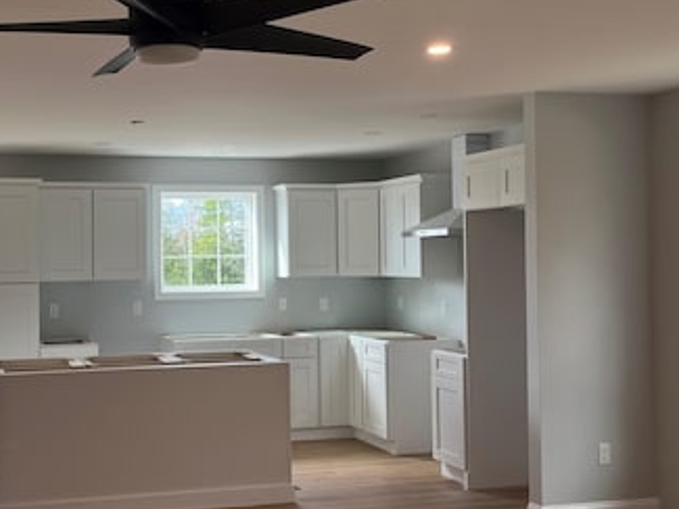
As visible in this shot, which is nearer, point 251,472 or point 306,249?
point 251,472

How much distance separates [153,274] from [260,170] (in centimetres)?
138

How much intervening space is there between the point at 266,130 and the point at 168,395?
2039 millimetres

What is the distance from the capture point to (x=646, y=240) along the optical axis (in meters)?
5.77

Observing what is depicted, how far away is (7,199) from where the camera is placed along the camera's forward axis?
24.0 ft

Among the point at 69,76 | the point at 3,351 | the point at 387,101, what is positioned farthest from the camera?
the point at 3,351

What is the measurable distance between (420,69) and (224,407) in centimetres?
253

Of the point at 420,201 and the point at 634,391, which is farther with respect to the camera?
the point at 420,201

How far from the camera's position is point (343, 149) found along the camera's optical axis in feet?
26.8

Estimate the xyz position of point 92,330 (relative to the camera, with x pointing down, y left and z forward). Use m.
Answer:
(0.66, 2.13, 8.08)

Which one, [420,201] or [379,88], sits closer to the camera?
[379,88]

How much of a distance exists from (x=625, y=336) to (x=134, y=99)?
3099mm

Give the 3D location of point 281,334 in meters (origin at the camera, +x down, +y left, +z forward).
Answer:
(0.72, 0.53, 8.54)

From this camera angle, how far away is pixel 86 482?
18.7 ft

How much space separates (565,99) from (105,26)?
379 centimetres

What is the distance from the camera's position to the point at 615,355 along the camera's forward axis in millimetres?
5699

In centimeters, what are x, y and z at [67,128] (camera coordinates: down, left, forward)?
(-86, 184, 631)

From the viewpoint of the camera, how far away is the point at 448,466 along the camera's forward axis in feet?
22.6

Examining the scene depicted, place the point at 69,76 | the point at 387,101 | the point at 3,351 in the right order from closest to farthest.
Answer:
the point at 69,76, the point at 387,101, the point at 3,351

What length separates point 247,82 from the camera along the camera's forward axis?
4876 millimetres

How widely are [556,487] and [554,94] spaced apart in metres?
2.20

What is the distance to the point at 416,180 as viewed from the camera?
785 centimetres

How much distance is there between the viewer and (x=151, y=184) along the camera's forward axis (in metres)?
8.27
